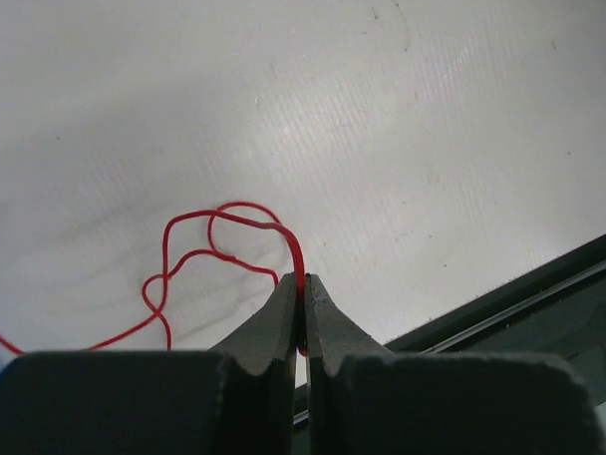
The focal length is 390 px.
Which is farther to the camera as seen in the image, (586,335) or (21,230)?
(586,335)

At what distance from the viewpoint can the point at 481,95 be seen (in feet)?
0.95

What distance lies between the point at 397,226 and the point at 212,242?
0.14 metres

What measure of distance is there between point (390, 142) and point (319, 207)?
69mm

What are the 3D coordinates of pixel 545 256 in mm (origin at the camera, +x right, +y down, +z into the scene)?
(207, 25, 332)

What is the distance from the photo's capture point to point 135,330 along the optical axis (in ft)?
0.91

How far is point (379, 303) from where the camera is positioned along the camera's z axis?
1.018 ft

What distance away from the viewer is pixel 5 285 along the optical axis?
255 mm

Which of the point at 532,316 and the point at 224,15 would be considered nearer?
the point at 224,15

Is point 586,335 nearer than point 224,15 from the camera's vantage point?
No

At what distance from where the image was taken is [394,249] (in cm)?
30.3

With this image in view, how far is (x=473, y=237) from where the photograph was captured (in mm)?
314

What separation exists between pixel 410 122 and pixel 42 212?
0.25 m

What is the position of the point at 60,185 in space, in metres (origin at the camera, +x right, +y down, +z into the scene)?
(-0.154, -0.027, 0.248)

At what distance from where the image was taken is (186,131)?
255 millimetres

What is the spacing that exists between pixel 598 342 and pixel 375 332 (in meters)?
0.22

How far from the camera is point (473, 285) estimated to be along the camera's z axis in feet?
1.06
